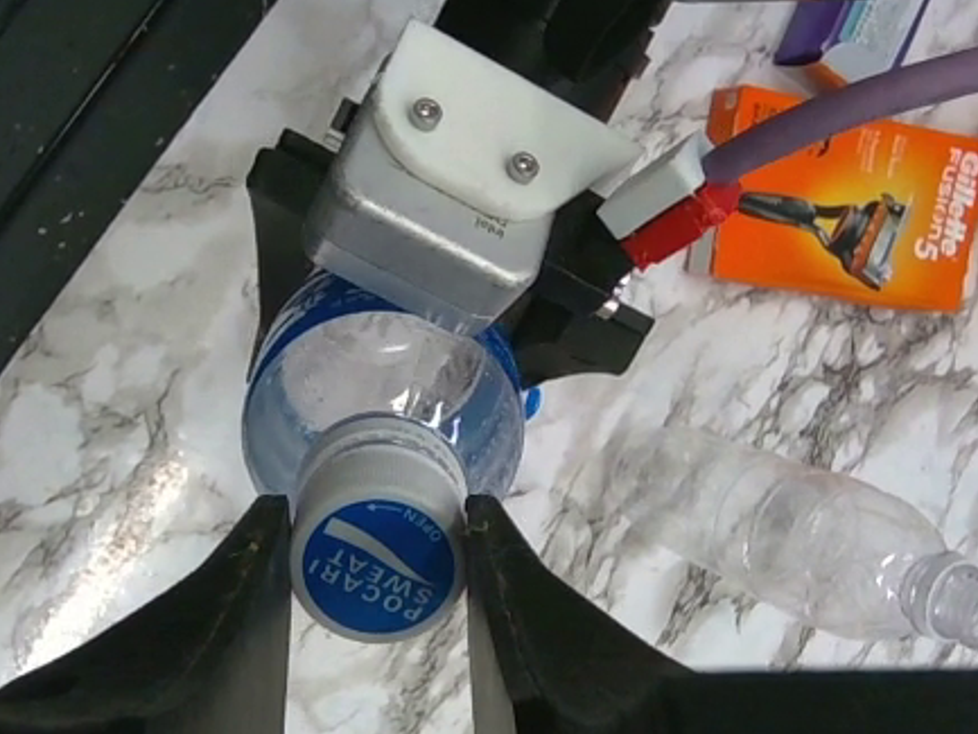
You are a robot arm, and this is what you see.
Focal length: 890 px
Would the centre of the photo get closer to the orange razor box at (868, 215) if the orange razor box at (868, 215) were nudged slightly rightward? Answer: no
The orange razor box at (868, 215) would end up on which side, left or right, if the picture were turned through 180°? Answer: left
